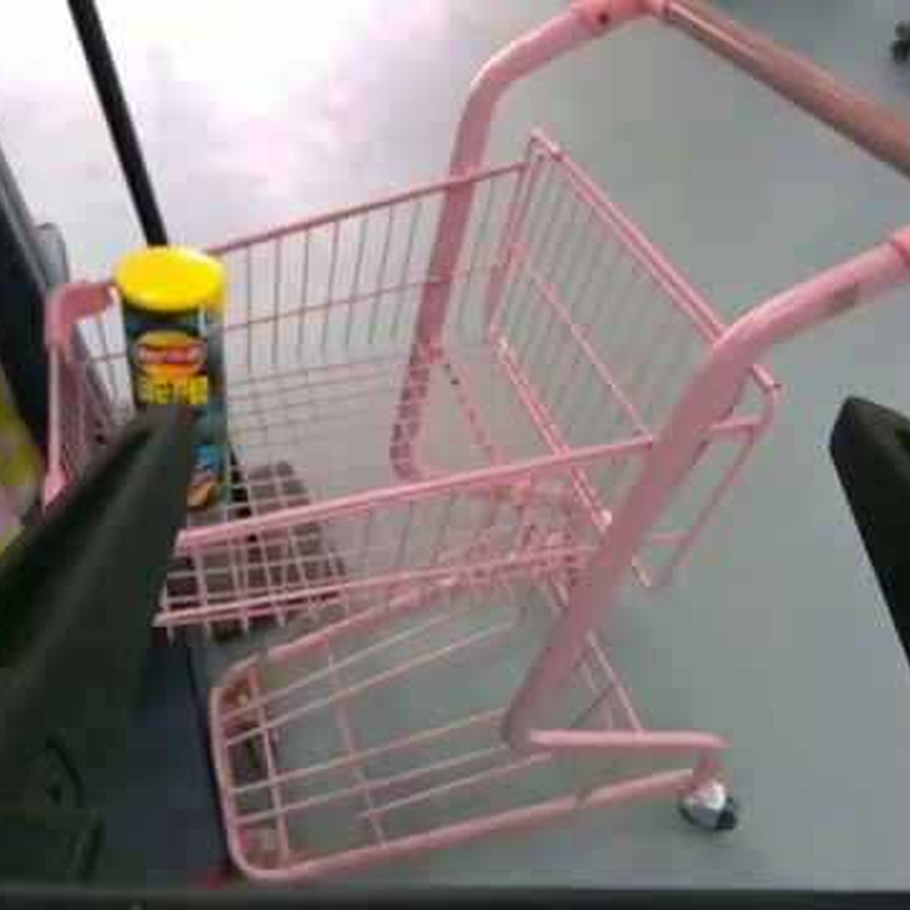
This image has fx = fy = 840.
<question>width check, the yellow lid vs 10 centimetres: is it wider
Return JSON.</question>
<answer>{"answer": false}</answer>
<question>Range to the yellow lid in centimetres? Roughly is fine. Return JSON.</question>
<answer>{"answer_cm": 55}</answer>
